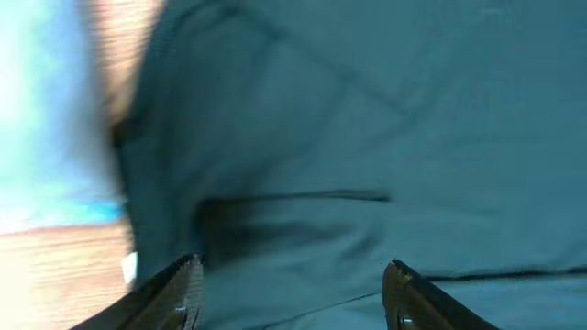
Prompt: I want the one farther from the camera, the spot at pixel 434,115 or the spot at pixel 79,189. Return JSON.
Response: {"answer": "spot at pixel 434,115"}

Prompt: Identify whichever of the spot at pixel 307,210 and the spot at pixel 74,158 lies farther from the camera. Return JSON.
Response: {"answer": "spot at pixel 307,210"}

Prompt: Ranking the spot at pixel 334,34 and the spot at pixel 347,232 by distance from the camera, which comes out farther? Return JSON.
Response: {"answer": "spot at pixel 347,232"}

Prompt: What's the z-distance of the spot at pixel 78,159 from the camera in metres? Return JSON.
Response: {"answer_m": 0.194}

Prompt: Distance, the spot at pixel 347,232 to the spot at pixel 307,210 in metres? Return JSON.
Response: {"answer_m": 0.043}

